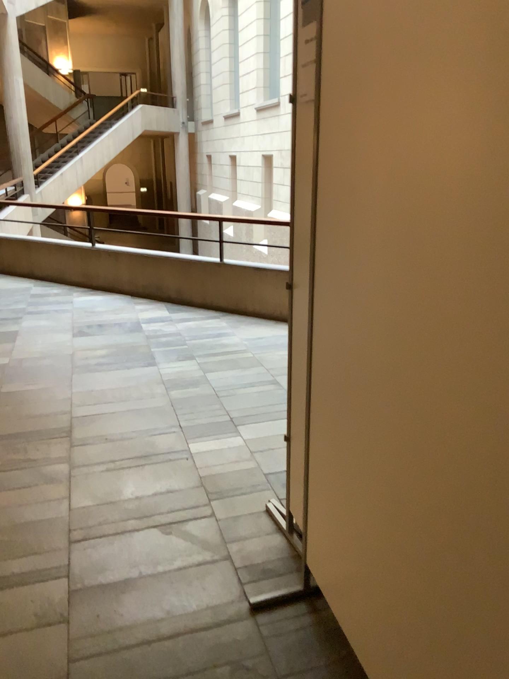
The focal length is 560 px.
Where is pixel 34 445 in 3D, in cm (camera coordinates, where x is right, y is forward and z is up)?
(-119, 303, -58)

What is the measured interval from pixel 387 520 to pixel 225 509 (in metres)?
1.27

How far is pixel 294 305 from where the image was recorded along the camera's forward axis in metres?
1.94

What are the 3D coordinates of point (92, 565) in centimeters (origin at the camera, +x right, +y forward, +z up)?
(-62, 214, -87)

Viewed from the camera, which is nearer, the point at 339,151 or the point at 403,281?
the point at 403,281

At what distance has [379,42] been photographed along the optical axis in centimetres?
117

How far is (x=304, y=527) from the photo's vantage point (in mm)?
1938

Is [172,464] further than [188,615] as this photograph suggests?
Yes

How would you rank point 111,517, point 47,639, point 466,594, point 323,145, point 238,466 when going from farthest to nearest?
point 238,466
point 111,517
point 47,639
point 323,145
point 466,594

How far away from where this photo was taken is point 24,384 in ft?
12.6

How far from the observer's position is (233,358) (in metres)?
4.31

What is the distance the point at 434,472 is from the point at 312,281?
77 centimetres

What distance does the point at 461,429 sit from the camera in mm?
1012

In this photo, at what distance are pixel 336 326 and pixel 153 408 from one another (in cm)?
219

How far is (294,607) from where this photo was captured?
6.33 ft

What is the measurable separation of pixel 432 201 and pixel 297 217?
830mm

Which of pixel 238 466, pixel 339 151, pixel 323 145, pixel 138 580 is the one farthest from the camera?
pixel 238 466

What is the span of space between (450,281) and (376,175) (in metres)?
0.35

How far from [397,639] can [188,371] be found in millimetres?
2891

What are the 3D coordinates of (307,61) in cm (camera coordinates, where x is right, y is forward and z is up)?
(15, 163, 80)

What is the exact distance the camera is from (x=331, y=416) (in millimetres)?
1622

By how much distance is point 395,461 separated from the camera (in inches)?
50.0

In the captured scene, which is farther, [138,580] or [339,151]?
[138,580]
